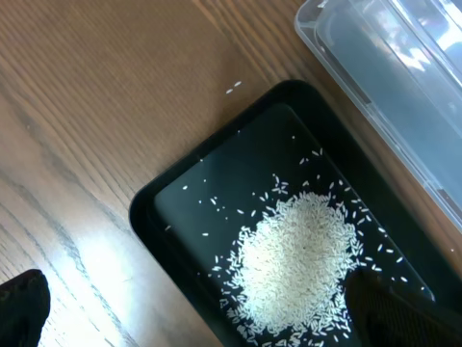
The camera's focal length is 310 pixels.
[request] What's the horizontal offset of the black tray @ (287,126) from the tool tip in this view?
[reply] About 9 centimeters to the right, I think.
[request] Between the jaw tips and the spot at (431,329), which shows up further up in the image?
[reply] The jaw tips are further up in the image.
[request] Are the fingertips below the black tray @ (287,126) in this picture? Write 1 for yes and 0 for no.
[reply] 1.
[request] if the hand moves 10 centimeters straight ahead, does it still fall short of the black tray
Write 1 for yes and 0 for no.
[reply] 1
